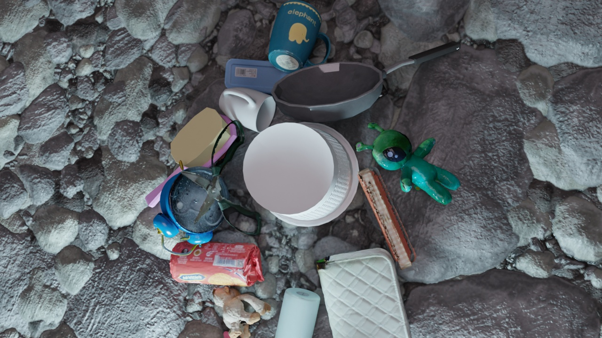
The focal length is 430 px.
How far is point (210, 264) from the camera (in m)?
0.754
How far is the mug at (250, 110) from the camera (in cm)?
78.5
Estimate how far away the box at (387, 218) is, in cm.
75.4
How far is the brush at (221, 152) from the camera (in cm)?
81.3
